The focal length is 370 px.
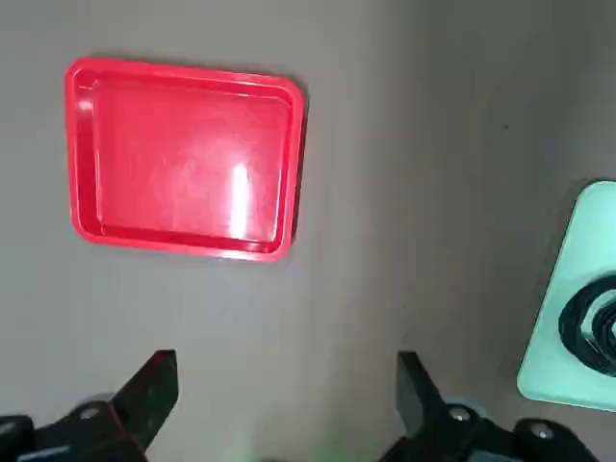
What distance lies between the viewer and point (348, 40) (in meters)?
0.518

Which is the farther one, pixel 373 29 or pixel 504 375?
pixel 504 375

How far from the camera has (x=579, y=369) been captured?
2.072 feet

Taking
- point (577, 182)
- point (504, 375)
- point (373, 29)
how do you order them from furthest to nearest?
point (504, 375)
point (577, 182)
point (373, 29)

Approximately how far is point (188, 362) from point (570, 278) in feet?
2.135

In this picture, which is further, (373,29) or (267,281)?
(267,281)

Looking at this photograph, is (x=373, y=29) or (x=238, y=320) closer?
(x=373, y=29)

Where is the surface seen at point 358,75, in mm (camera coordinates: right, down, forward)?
(69, -229, 529)

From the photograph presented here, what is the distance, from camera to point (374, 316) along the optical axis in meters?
0.620

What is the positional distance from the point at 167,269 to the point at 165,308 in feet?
0.229

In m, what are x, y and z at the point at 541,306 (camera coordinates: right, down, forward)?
(0.379, 0.115, 0.606)

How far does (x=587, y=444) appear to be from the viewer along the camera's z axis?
669 millimetres

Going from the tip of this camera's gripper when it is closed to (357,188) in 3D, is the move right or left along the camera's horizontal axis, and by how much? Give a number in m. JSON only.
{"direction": "right", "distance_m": 0.081}

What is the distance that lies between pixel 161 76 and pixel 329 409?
1.980ft

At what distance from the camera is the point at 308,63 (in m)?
0.527

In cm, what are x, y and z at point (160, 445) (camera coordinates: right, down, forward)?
(-28.2, 39.4, 69.8)

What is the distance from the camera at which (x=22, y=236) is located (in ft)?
1.979

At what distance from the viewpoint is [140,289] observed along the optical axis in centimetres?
62.0

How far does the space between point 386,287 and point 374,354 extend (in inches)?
4.90

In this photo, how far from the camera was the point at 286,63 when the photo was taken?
20.76 inches

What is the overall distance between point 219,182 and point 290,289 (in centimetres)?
20.4

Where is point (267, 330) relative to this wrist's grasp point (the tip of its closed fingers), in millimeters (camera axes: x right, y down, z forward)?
(-64, 109, 476)

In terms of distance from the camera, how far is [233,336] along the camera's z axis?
63.7 centimetres

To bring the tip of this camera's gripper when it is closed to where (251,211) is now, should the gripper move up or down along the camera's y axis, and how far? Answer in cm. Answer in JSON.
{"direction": "up", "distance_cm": 9.0}

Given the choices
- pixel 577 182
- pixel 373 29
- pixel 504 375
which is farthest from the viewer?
pixel 504 375

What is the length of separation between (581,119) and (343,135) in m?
0.345

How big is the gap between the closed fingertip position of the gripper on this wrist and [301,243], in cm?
43.8
